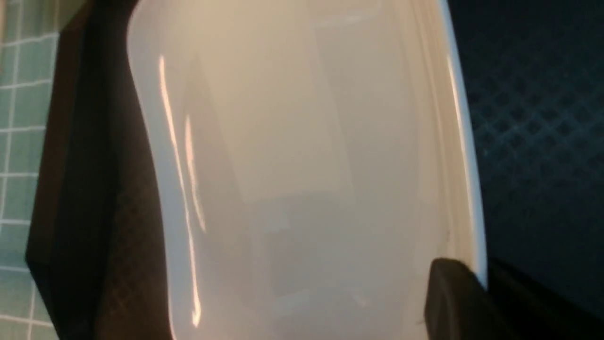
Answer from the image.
Query: How far are the tray at (533, 117) and pixel (204, 87) from each other? Answer in millimeters. Just the number.
Result: 193
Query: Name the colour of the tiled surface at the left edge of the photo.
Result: Pale green
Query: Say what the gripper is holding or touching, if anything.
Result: The gripper appears to be touching the rim of a shiny white container.
Query: Which is at less depth: pixel (113, 277) or the tray at (533, 117)?
Result: tray at (533, 117)
Query: Depth to pixel (523, 109), please. Answer in millimeters. Just the number.
Result: 227
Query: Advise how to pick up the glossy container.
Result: Pinch its rim gently and keep it level.
Query: What's the camera depth reading for pixel (63, 68)? Answer in millimeters. Just the number.
Result: 315
